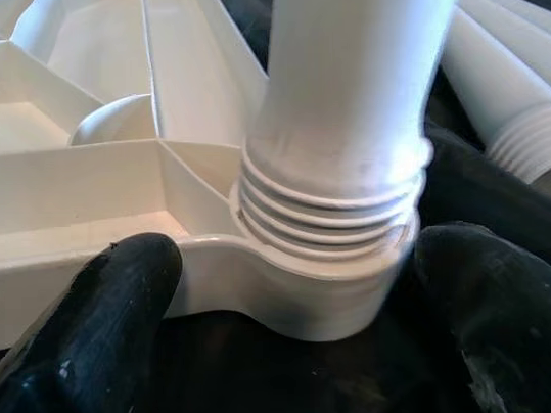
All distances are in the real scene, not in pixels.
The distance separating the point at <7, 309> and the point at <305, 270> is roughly 0.07 m.
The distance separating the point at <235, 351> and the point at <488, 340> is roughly 0.06 m.
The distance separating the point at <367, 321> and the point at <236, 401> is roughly 0.04 m.
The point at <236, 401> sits 0.10 m from the camera.
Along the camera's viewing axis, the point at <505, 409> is 0.07 m out.
